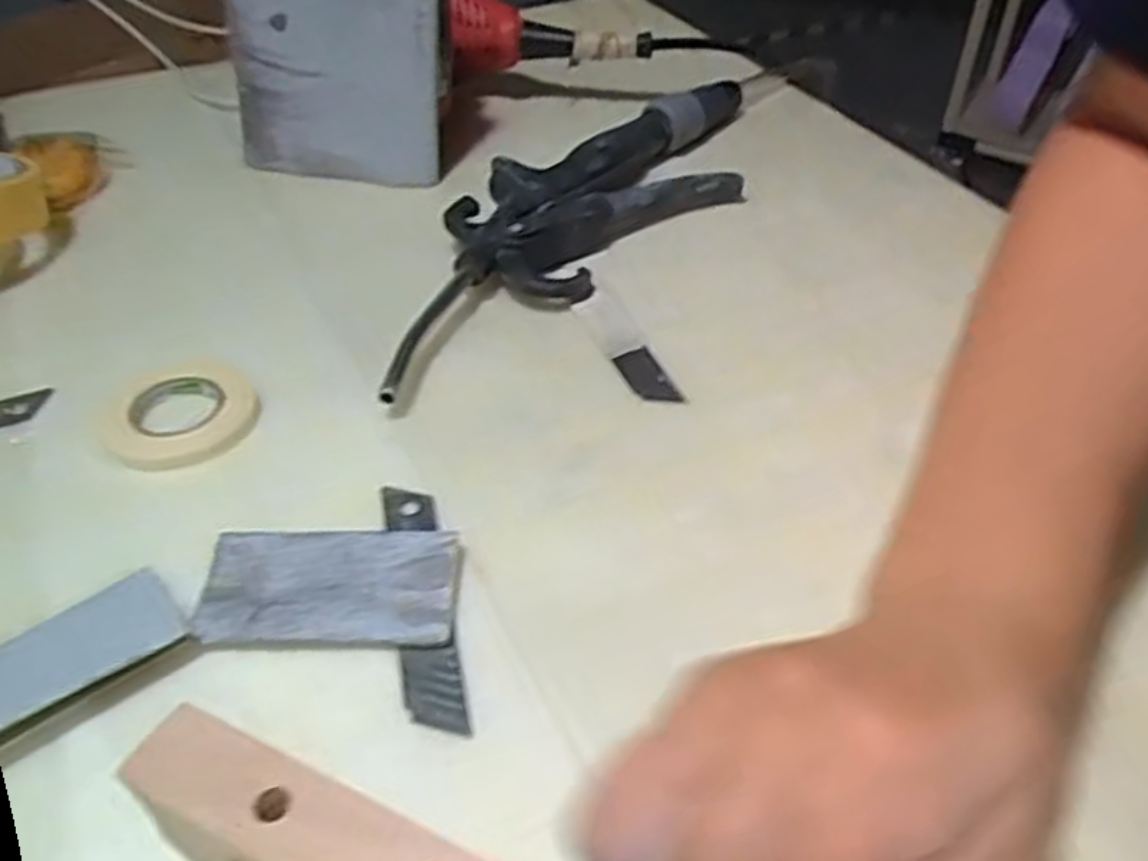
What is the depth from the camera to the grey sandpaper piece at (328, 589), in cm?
30.6
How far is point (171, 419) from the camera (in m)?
0.365
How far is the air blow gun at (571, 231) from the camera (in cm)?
47.1
